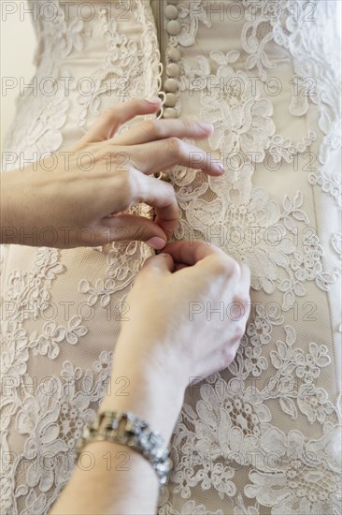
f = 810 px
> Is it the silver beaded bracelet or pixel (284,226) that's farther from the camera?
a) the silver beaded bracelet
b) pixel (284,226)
b)
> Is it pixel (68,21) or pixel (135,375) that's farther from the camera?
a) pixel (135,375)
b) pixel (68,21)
b)
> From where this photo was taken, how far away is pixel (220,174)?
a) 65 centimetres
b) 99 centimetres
a)
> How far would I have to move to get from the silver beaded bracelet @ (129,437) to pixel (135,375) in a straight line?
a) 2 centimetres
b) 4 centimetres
b)
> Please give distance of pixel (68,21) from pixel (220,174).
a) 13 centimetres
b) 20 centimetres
b)
